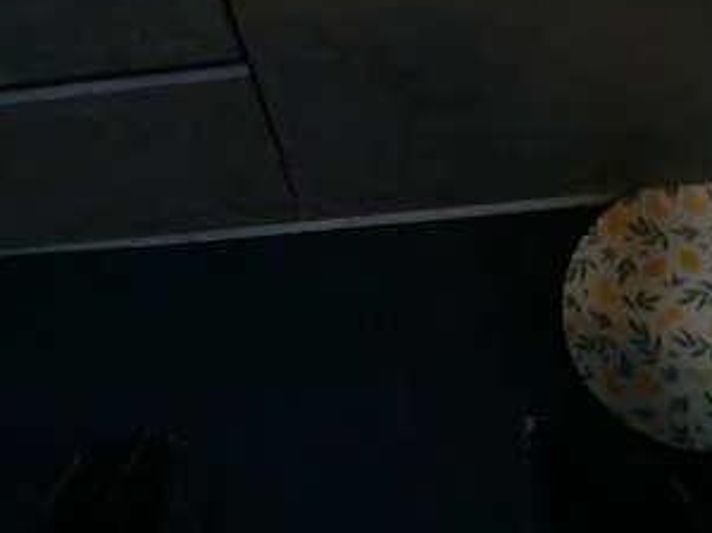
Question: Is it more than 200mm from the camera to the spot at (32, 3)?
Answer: yes

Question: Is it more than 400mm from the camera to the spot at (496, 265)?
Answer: yes

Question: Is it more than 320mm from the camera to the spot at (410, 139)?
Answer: yes

